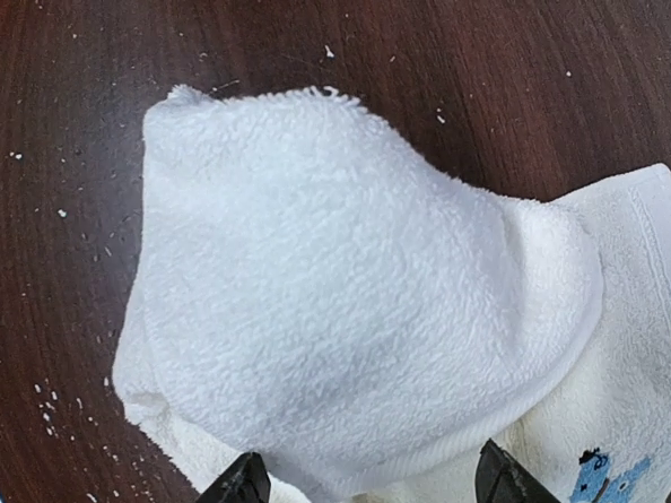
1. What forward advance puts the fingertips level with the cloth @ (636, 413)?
0.4 in.
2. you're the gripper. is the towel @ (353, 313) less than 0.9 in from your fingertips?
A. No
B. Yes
A. No
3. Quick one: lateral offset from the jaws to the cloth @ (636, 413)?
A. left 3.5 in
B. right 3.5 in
B. right 3.5 in
